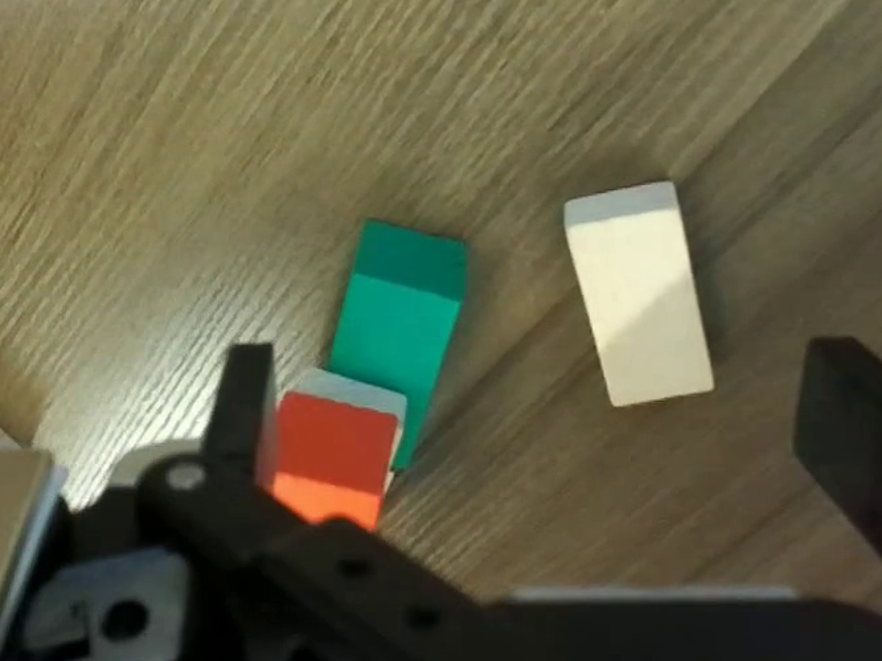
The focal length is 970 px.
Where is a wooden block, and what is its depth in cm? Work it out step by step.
Pixel: (626, 238)
Edge pixels: (586, 305), (693, 284)
Size in pixels = √((693 − 586)² + (305 − 284)²) = 109 px
Real size ≈ 2.8 cm
Depth = focal length × real size / size in pixels = 970 × 2.8 / 109 = 24.9 cm
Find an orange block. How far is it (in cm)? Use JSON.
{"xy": [327, 450], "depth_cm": 23.3}
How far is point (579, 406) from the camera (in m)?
0.297
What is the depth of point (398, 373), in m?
0.261
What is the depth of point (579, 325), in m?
0.281
